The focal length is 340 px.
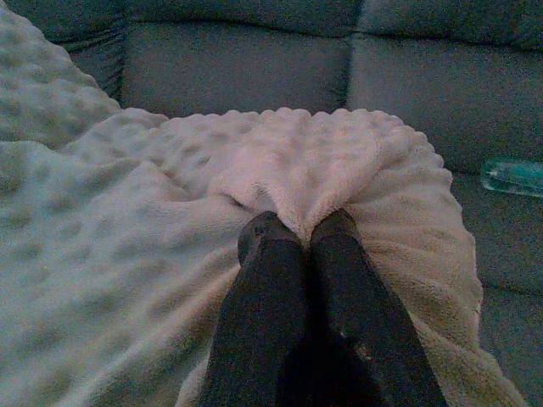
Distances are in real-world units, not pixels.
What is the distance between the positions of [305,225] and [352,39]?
72.4 centimetres

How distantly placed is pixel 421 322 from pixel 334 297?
0.03 m

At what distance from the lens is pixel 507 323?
1.376 feet

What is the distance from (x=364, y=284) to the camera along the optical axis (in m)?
0.07

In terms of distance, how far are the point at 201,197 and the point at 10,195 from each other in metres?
0.08

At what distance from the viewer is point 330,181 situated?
0.364ft

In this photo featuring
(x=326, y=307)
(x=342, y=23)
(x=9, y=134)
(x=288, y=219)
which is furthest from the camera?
(x=342, y=23)

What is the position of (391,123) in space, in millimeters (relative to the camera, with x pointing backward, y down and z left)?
(-188, -42, -66)

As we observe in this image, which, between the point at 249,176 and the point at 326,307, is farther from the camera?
the point at 249,176

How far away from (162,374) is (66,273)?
0.181 ft

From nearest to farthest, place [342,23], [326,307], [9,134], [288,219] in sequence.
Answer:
1. [326,307]
2. [288,219]
3. [9,134]
4. [342,23]

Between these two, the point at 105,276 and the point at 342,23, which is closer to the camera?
the point at 105,276

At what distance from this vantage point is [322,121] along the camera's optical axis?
0.19 m

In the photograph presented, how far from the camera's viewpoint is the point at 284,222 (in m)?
0.09

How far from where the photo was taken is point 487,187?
0.65 m

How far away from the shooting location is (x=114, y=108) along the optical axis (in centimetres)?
22.3

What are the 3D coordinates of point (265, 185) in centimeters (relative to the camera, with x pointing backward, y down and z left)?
(-10.4, -0.4, 0.2)

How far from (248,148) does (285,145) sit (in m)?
0.02

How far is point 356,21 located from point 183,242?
2.378 feet

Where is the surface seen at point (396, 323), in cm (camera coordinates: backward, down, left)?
(-6.0, 2.2, -2.2)

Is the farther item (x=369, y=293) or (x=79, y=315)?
(x=79, y=315)

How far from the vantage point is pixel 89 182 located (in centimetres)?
13.9

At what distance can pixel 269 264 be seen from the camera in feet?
0.23
